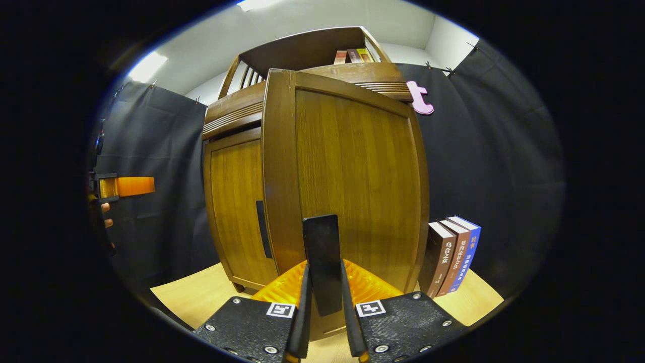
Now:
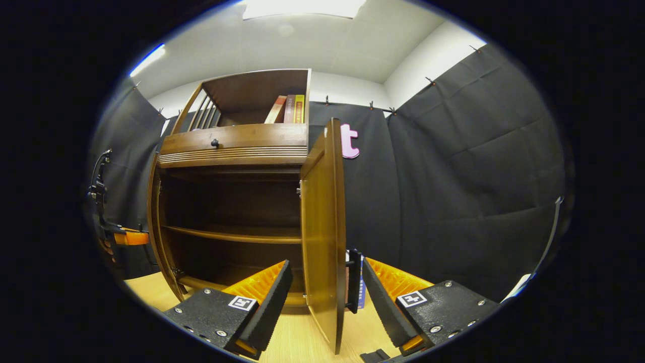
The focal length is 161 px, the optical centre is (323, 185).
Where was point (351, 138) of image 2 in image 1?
[422, 94]
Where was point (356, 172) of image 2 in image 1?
[435, 130]
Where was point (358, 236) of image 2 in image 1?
[447, 205]
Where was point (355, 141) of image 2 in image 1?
[426, 98]
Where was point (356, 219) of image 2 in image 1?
[444, 185]
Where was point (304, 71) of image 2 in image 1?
[356, 28]
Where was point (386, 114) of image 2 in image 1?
[445, 73]
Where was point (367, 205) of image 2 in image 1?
[453, 168]
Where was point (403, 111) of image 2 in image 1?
[461, 70]
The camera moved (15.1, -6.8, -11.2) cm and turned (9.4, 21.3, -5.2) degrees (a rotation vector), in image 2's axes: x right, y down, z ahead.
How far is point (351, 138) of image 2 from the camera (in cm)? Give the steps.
Same point in image 1: (422, 94)
Lens distortion: too large to triangulate
Depth: about 114.6 cm
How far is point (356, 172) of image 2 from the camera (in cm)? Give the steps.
Same point in image 1: (435, 130)
Lens distortion: too large to triangulate
Depth: about 108.7 cm
